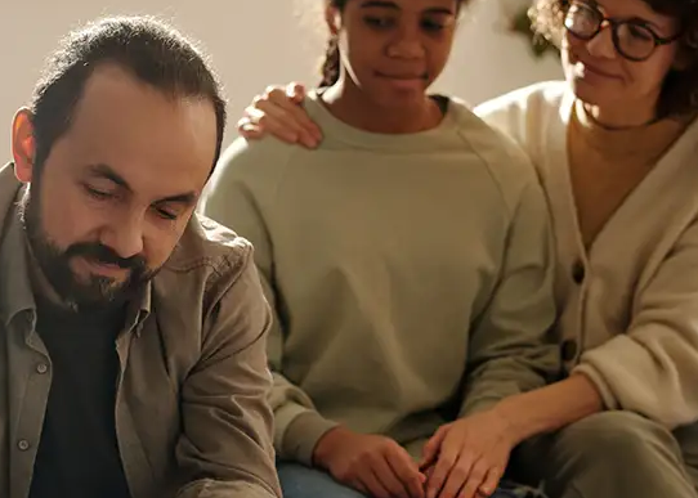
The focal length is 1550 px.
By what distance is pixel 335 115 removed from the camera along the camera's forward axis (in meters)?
2.19

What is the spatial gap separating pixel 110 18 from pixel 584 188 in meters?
0.89

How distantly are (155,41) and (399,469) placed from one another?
0.66 meters

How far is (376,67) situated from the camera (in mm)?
2093

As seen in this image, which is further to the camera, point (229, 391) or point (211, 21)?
point (211, 21)

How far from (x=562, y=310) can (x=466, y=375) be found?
0.17 m

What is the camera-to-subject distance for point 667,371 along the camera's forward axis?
2.03 metres

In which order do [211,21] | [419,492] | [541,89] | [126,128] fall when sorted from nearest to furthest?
[126,128] → [419,492] → [541,89] → [211,21]

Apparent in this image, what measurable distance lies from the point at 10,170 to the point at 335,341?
609mm

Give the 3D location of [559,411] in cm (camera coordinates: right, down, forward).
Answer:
(27, 21, 201)

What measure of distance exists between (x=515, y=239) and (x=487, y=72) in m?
1.52

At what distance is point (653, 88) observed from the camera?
7.11ft

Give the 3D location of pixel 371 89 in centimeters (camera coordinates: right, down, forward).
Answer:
(3, -22, 212)

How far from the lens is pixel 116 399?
62.7 inches

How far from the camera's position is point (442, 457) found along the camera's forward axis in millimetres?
1909

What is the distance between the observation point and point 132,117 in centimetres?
145

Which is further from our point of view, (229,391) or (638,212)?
(638,212)

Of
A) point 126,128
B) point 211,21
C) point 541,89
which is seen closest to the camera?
point 126,128

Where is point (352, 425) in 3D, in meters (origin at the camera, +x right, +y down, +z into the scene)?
(0.00, 0.23, 2.06)

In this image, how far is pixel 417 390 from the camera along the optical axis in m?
2.08

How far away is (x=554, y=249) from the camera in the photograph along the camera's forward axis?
2189mm

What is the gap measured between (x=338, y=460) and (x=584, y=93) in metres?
0.63

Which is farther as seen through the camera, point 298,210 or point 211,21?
point 211,21
